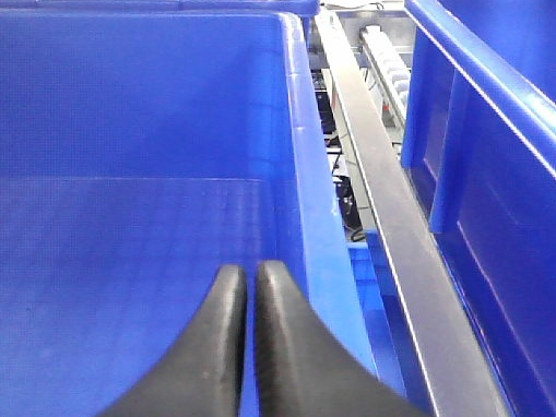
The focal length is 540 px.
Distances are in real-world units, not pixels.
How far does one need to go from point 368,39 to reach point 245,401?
73.7 cm

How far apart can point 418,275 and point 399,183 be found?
11.6 cm

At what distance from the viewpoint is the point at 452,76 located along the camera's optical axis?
0.395m

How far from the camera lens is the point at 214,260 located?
1.345 ft

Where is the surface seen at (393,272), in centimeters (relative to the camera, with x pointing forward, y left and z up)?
(38.6, -8.1, -4.4)

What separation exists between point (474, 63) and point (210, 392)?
0.969ft

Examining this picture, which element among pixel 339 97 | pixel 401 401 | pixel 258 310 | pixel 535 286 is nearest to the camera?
pixel 401 401

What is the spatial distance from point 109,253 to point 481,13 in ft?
1.207

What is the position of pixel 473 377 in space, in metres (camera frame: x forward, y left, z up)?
(0.316, -0.108, -0.093)

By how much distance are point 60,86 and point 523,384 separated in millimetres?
395

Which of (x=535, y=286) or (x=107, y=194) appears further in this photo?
(x=107, y=194)

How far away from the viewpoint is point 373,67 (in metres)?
0.856

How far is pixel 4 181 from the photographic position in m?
0.486

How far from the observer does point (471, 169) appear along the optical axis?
372mm

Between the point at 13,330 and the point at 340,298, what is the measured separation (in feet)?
0.894

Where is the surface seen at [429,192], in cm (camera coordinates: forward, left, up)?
(45.8, -12.7, 1.4)

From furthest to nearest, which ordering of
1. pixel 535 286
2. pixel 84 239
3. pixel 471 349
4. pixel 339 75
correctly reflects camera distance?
1. pixel 339 75
2. pixel 84 239
3. pixel 471 349
4. pixel 535 286

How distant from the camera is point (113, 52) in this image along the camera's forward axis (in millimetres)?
425

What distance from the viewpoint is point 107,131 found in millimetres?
467

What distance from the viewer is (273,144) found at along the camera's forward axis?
18.65 inches

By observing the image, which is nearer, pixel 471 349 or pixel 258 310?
pixel 258 310

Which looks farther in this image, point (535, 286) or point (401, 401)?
point (535, 286)

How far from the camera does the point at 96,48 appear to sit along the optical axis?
0.423 meters
